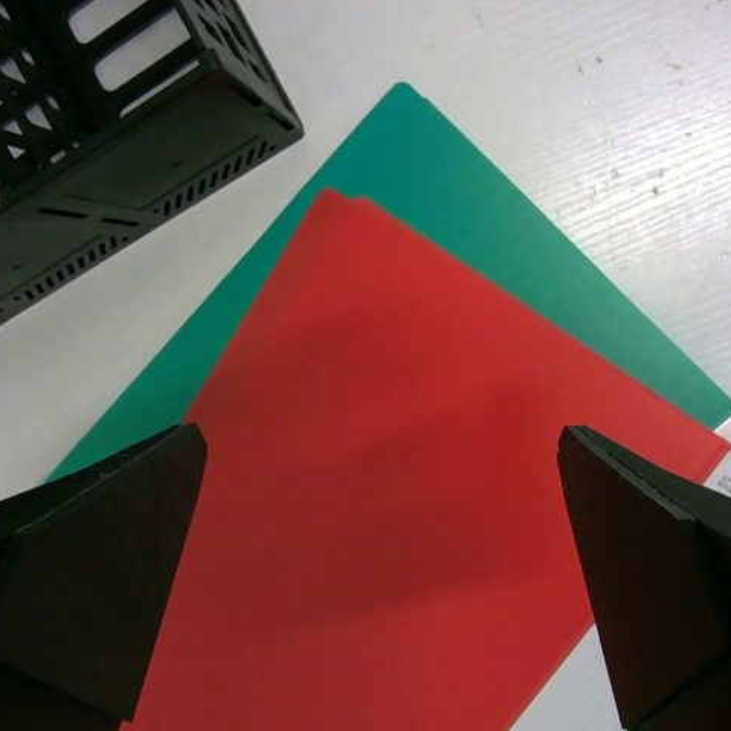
If the gripper ignored the item closer to the image's top edge, which of the red folder @ (x=379, y=579) or the green folder @ (x=406, y=159) would it pick?
Answer: the red folder
In a NumPy image array indexed as img[row, col] with row 0 at the top, is the row index of the red folder @ (x=379, y=579) smaller than that of the green folder @ (x=406, y=159)?
Answer: no
